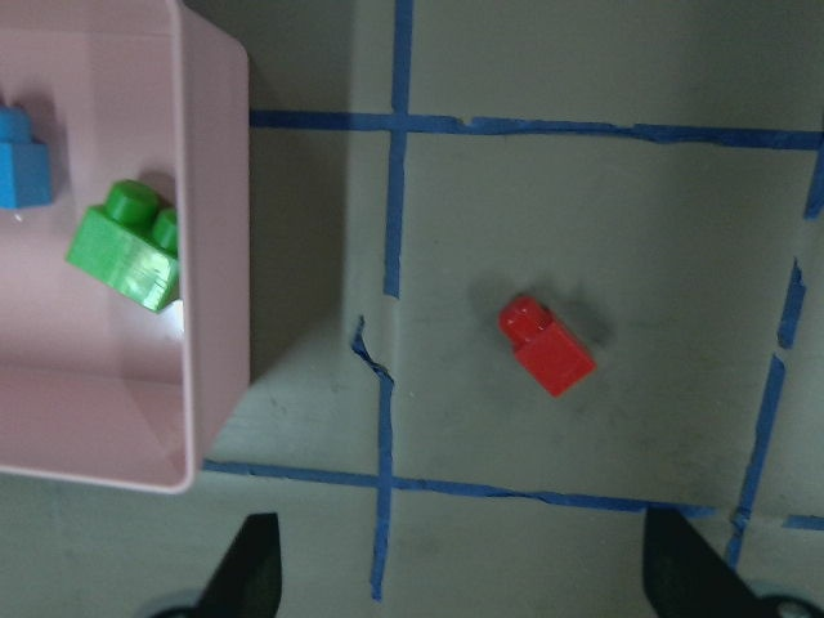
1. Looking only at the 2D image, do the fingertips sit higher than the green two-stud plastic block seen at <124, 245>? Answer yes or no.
No.
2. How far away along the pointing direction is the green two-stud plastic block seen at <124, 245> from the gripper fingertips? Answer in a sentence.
Counting only the direction the gripper points, the green two-stud plastic block seen at <124, 245> is ahead of the jaw tips by 18.6 centimetres.
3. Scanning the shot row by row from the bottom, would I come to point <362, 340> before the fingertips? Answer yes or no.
No.
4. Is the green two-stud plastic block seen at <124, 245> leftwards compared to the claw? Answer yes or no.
yes
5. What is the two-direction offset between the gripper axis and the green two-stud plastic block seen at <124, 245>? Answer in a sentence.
To center the green two-stud plastic block seen at <124, 245> on the tool axis, the gripper moves 17.9 centimetres left and 7.6 centimetres up.
